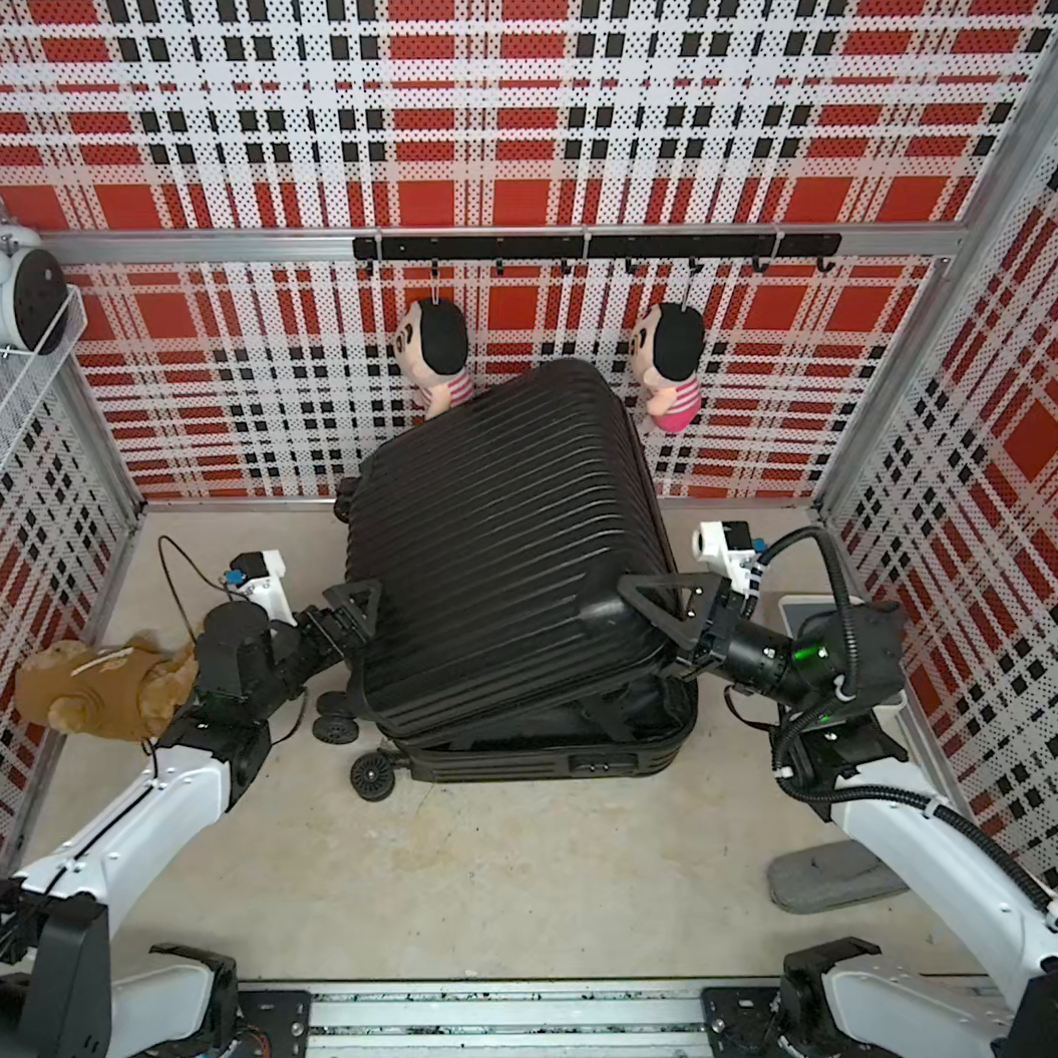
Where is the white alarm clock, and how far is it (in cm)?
(19, 294), 80.8 cm
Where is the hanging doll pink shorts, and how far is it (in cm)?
(667, 341), 97.3 cm
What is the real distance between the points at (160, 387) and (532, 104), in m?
0.651
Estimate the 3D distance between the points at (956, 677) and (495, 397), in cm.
71.4
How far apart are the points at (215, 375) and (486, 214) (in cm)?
46.1
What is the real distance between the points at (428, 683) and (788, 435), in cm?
80.7
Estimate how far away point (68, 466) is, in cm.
110.2
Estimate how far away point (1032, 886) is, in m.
0.465
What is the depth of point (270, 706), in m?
0.702
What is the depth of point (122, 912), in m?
0.481
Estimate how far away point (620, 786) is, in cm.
92.6
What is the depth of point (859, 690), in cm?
54.8
